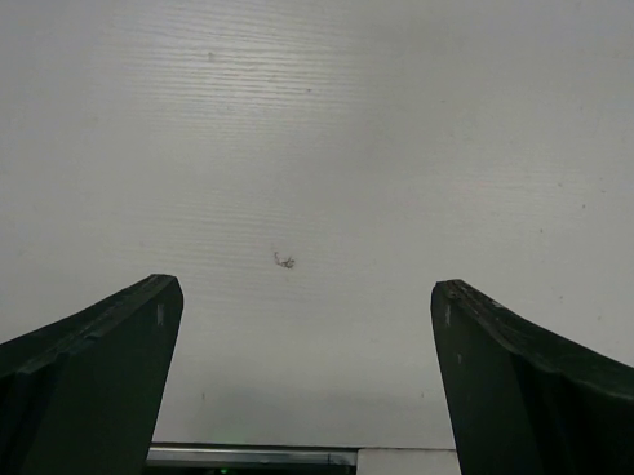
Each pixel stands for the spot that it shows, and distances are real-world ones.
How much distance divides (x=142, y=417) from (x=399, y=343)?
281 millimetres

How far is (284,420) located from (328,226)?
0.485 feet

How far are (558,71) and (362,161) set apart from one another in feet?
0.546

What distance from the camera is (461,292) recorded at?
129mm

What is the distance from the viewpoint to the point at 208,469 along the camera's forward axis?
1.215ft

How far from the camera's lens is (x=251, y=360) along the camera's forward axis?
0.374 metres

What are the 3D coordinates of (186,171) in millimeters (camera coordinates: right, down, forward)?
(-95, -48, 367)

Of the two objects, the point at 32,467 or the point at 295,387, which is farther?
the point at 295,387

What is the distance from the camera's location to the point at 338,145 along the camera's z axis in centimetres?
37.2

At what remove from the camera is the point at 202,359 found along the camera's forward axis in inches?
14.66

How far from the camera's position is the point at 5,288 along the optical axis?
1.196ft

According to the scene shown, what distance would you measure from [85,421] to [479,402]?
0.079m

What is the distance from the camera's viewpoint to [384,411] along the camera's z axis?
38.0 centimetres

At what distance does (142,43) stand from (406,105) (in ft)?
0.648

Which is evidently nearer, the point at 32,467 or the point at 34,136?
the point at 32,467

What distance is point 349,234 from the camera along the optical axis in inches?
14.73

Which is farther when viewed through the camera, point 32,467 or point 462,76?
point 462,76

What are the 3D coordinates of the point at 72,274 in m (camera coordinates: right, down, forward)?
(-0.177, 0.027, 0.366)

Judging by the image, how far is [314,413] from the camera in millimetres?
378

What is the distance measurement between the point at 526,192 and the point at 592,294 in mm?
95

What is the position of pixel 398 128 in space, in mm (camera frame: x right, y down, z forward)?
(61, -81, 374)
